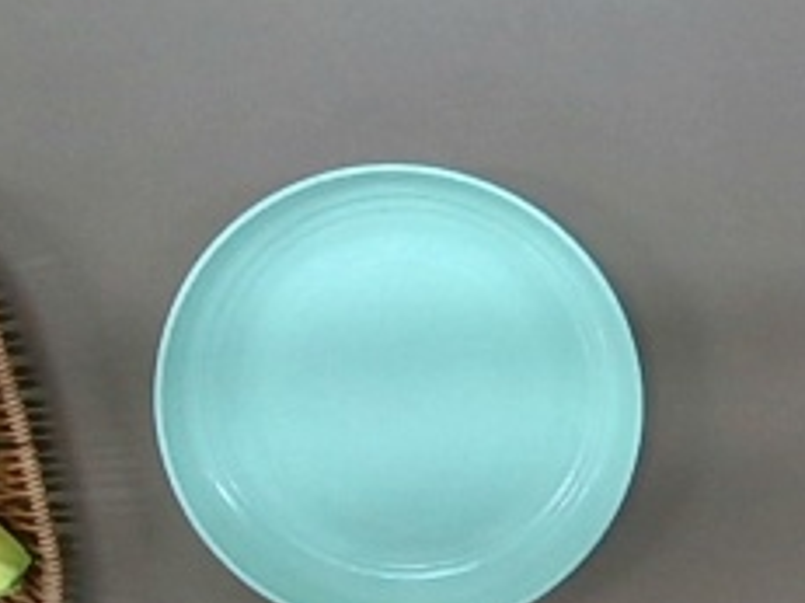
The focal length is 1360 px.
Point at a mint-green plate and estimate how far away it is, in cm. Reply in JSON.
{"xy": [395, 388], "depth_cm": 56.8}
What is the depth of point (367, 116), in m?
0.55
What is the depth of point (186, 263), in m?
0.56
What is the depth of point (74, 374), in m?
0.57
